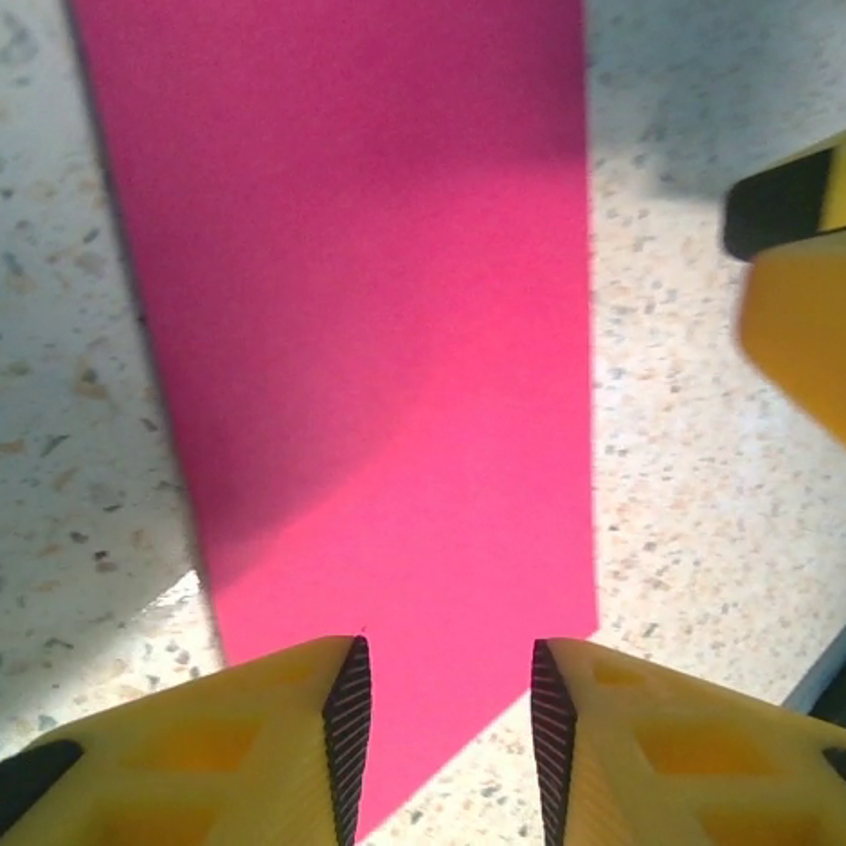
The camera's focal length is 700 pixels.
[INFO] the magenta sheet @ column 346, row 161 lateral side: left
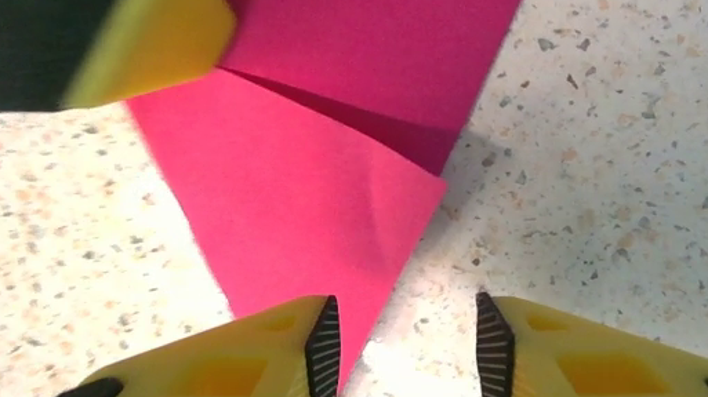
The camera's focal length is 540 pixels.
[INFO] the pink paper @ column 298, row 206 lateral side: left
